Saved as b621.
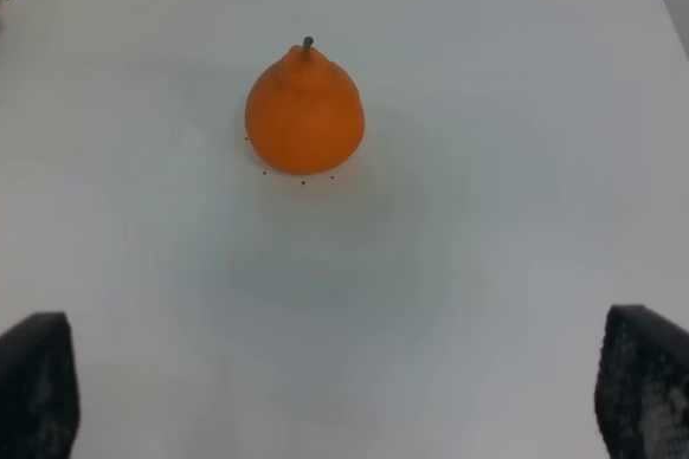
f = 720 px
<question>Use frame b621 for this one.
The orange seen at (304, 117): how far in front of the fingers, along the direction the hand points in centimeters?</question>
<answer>32.3 cm</answer>
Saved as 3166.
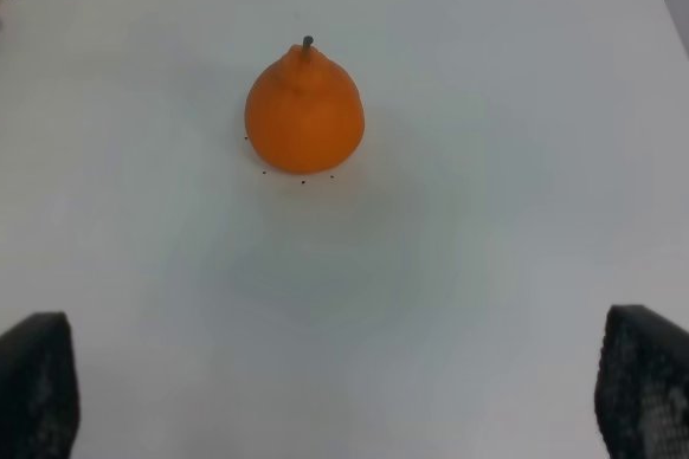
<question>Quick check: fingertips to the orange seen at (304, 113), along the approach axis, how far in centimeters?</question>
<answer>32.3 cm</answer>
